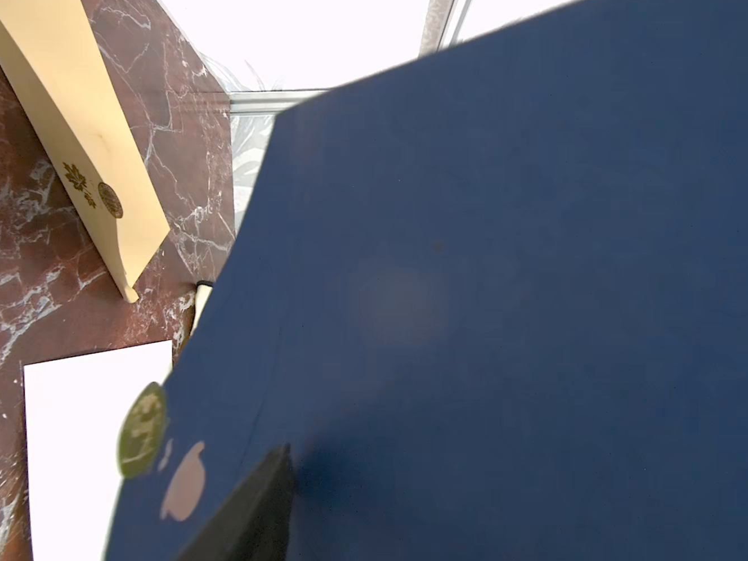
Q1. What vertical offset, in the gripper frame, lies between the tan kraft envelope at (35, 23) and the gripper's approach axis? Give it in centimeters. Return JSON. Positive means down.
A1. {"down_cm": -10.0}

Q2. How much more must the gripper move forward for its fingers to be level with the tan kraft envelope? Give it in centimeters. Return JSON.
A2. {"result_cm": 24.4}

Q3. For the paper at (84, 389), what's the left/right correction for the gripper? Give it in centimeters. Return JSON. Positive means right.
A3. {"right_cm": -24.8}

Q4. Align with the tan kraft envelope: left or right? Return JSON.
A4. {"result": "left"}

